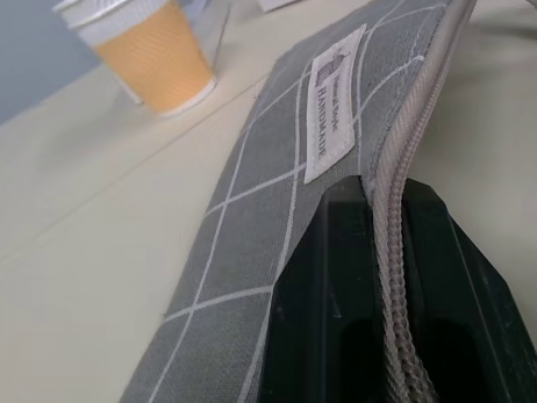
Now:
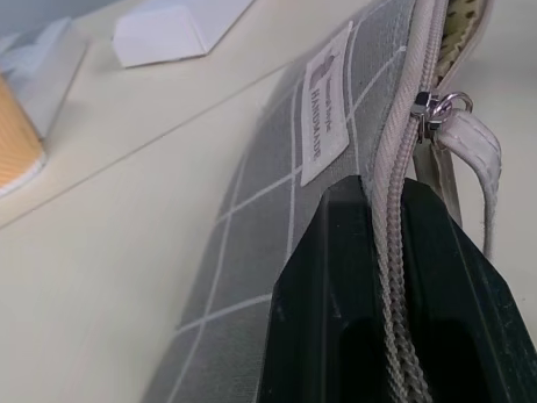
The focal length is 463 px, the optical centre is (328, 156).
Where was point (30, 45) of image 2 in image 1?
[190, 4]
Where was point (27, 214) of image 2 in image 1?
[211, 115]
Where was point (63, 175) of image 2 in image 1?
[233, 88]
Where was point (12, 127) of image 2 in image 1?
[191, 51]
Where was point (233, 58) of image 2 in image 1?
out of view
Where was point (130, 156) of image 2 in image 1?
hidden
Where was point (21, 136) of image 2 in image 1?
[198, 60]
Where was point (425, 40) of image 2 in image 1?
moved
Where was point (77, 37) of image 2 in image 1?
out of view
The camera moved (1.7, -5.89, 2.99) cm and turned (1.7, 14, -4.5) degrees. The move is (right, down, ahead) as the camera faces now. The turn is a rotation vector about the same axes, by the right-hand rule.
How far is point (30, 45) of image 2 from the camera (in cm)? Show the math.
Same point in image 1: (190, 4)
Lens distortion: small
Corrected for the turn = (190, 4) rotated by (-1.7, -14, 4.5) degrees = (70, -13)
Shift in y = -13 - 45 = -58 px
Pixels from centre = -13 - 156 = -169 px
Depth = (focal length * move down - pixels from centre * move ahead) / shift = (463 * (-5.89) - (-169) * 2.99) / (-58) = (-2727.07 - (-505.31)) / (-58) = -2221.76 / (-58) = 38.3 cm
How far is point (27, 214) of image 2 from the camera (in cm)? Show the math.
Same point in image 1: (211, 115)
Lens distortion: small
Corrected for the turn = (211, 115) rotated by (-1.7, -14, 4.5) degrees = (84, 111)
Shift in y = 111 - 214 = -103 px
Pixels from centre = 111 - 156 = -45 px
Depth = (focal length * move down - pixels from centre * move ahead) / shift = (463 * (-5.89) - (-45) * 2.99) / (-103) = (-2727.07 - (-134.55)) / (-103) = -2592.52 / (-103) = 25.2 cm
